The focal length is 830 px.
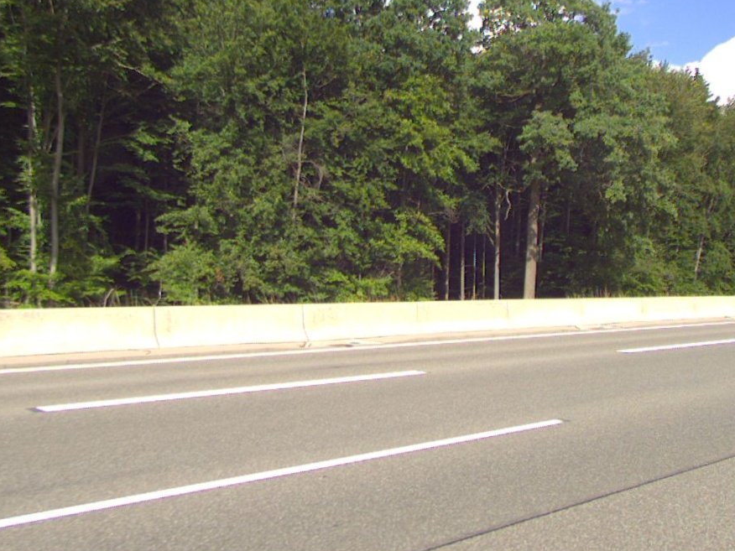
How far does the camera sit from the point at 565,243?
73.4m

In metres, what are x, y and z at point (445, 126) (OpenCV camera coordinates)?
(4.82, -8.86, 51.58)

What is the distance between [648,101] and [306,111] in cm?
2149

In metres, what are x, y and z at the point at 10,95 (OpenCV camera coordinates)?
(-23.83, -11.57, 54.61)

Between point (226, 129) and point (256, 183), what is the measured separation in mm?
3209

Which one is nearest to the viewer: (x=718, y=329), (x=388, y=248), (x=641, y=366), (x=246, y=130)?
(x=641, y=366)

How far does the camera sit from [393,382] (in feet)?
37.1

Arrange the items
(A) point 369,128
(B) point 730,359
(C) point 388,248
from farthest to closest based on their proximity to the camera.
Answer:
1. (C) point 388,248
2. (A) point 369,128
3. (B) point 730,359

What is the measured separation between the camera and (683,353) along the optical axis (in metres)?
16.1

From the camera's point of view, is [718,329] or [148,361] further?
[718,329]

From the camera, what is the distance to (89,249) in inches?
2020

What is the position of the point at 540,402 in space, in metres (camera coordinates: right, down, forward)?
(2.02, 1.43, 9.82)

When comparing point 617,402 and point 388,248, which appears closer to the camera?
point 617,402

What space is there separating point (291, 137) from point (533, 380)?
1393 inches

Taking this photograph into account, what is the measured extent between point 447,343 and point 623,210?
1790 inches

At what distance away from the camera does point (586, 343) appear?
60.2 ft

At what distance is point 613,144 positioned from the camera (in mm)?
59459

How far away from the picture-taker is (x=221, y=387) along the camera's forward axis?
1068 cm

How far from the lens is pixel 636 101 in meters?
56.0

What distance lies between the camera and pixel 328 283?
48777 mm

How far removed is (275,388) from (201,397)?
1.16 meters

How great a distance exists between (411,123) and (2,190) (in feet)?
88.8

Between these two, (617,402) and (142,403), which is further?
(617,402)
